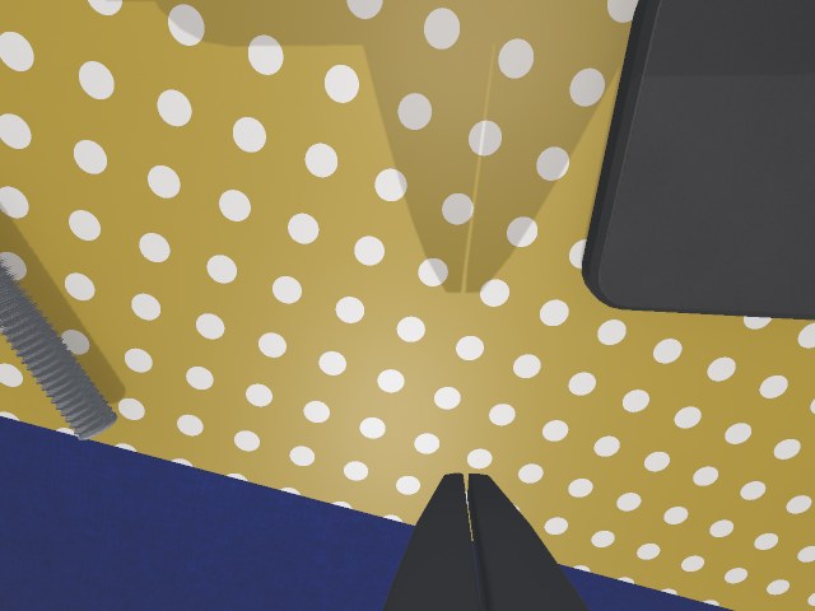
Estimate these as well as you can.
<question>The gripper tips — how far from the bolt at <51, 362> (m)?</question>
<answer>Around 0.101 metres.</answer>
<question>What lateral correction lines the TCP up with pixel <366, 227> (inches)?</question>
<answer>Left by 0.8 inches.</answer>
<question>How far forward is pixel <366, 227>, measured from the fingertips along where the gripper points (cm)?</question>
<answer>Around 3.8 centimetres.</answer>
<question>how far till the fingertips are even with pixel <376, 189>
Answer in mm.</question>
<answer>Around 38 millimetres.</answer>
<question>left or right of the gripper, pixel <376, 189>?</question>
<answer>Left.</answer>
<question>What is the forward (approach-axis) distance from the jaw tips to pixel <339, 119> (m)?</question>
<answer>Around 0.037 metres.</answer>
